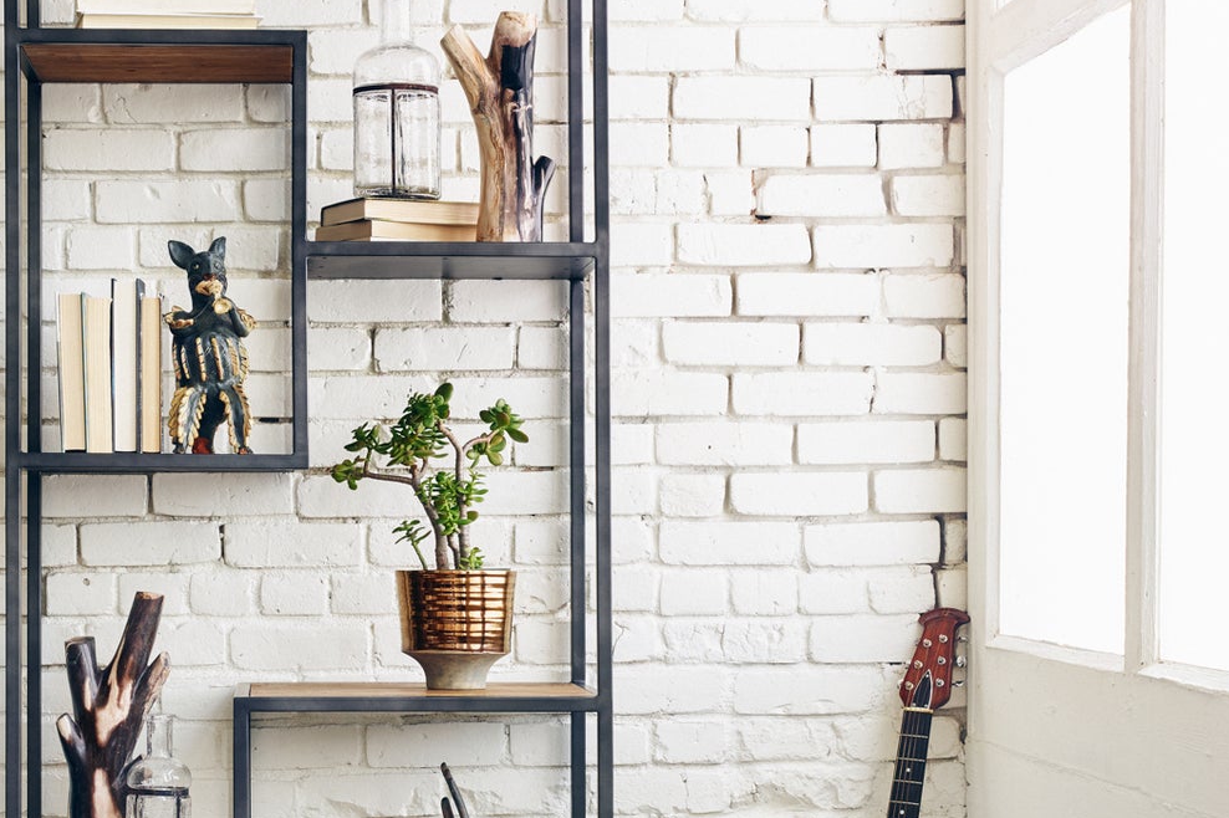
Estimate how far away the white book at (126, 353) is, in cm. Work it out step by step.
Edges: (126, 278), (124, 451)
Real size ≈ 21.9 cm
Size in pixels = sqrt((126 - 124)^2 + (451 - 278)^2) = 173 px
Focal length ≈ 1890 px
Distance = focal length * real size / size in pixels = 1890 * 21.9 / 173 = 239.3 cm
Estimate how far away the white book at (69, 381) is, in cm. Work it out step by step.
Edges: (68, 292), (74, 450)
Real size ≈ 20.0 cm
Size in pixels = sqrt((74 - 68)^2 + (450 - 292)^2) = 158 px
Distance = focal length * real size / size in pixels = 1890 * 20.0 / 158 = 239.2 cm
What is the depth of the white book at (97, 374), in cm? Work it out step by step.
Edges: (96, 297), (99, 453)
Real size ≈ 19.6 cm
Size in pixels = sqrt((99 - 96)^2 + (453 - 297)^2) = 156 px
Distance = focal length * real size / size in pixels = 1890 * 19.6 / 156 = 237.5 cm
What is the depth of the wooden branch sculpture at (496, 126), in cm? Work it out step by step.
Edges: (501, 13), (525, 241)
Real size ≈ 28.7 cm
Size in pixels = sqrt((525 - 501)^2 + (241 - 13)^2) = 229 px
Distance = focal length * real size / size in pixels = 1890 * 28.7 / 229 = 236.9 cm
